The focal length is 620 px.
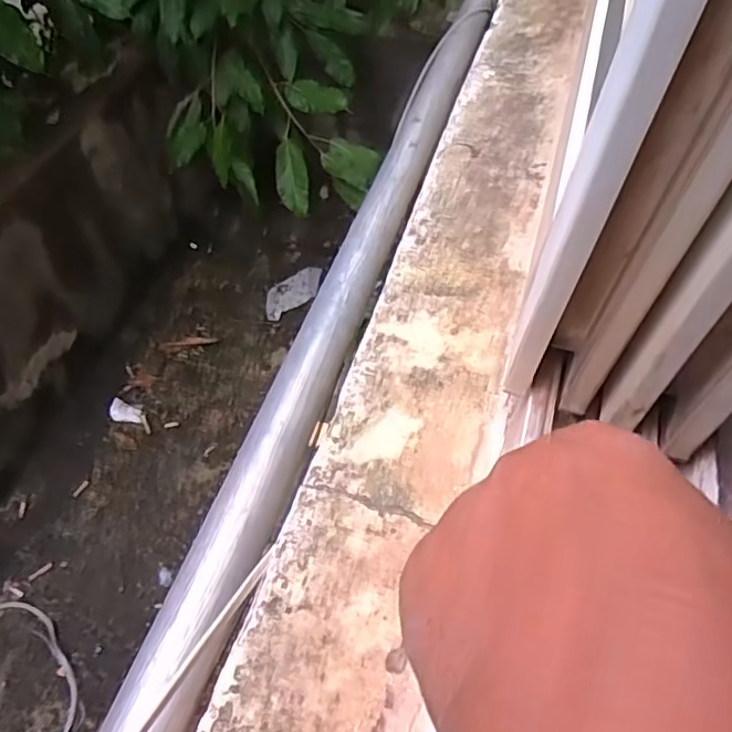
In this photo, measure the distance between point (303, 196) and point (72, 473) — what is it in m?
0.792

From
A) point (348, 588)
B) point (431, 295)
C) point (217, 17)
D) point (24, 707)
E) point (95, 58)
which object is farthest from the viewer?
point (95, 58)

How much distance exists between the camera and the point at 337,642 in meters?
0.261

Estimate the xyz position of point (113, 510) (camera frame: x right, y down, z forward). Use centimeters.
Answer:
(-52.6, 30.0, 129.9)

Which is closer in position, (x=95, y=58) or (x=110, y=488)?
(x=110, y=488)

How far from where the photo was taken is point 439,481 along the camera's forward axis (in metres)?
0.300

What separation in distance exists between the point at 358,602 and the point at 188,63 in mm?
1460

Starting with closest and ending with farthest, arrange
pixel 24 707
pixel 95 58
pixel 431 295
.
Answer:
pixel 431 295
pixel 24 707
pixel 95 58

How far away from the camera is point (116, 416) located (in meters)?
1.433

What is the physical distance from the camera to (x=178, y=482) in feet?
4.424

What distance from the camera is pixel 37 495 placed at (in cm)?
130.3

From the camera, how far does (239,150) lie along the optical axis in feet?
4.862

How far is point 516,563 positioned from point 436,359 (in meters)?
0.223

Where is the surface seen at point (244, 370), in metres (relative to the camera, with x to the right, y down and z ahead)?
(-0.302, 0.012, 1.556)

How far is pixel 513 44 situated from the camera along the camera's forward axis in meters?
0.592

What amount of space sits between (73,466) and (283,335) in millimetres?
590

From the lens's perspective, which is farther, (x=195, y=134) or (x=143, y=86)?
(x=143, y=86)

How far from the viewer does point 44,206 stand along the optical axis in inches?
50.74

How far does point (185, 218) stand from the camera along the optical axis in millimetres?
2082

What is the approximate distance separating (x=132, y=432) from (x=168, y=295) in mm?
480

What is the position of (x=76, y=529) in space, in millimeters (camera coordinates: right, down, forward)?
(-589, 332, 1272)

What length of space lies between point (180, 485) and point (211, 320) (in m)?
0.483

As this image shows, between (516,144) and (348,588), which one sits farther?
(516,144)
